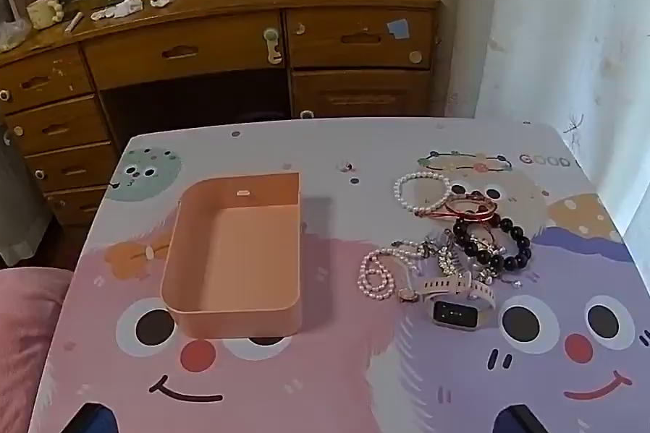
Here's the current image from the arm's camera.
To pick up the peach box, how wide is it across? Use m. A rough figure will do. 0.14
